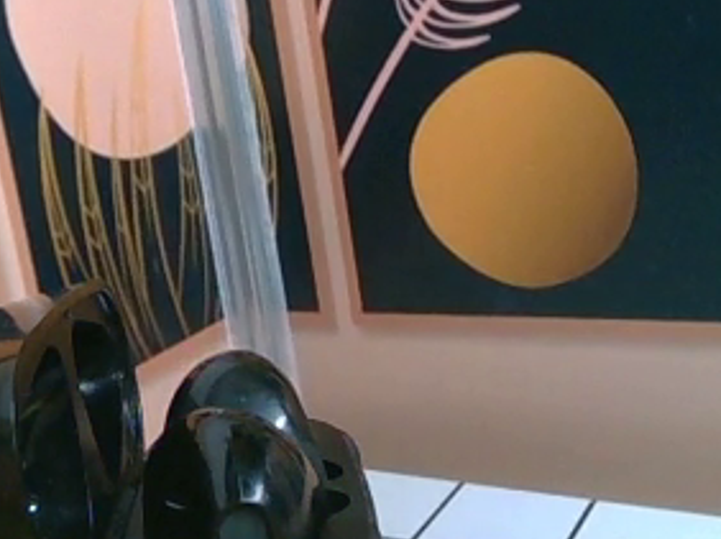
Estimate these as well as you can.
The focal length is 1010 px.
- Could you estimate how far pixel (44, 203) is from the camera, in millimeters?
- About 719 mm
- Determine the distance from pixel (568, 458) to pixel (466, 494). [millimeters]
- About 101 mm
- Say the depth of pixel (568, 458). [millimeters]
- About 824 mm
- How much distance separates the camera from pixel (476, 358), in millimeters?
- About 843 mm
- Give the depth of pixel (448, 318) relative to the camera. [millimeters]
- About 846 mm
